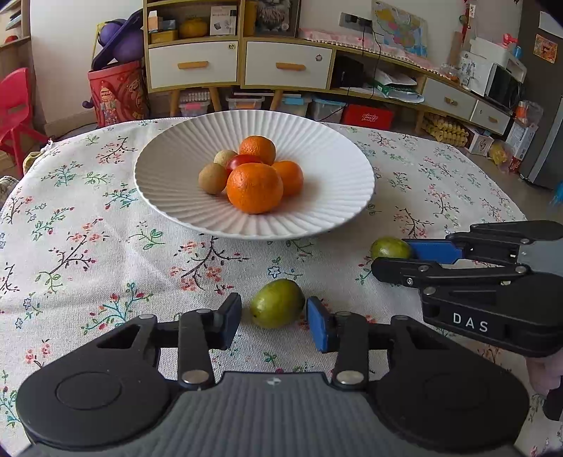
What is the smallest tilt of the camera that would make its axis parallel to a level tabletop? 44°
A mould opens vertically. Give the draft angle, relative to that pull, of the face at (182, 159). 64°
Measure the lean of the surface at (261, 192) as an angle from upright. 30°
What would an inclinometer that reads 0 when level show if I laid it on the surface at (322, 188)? 27°
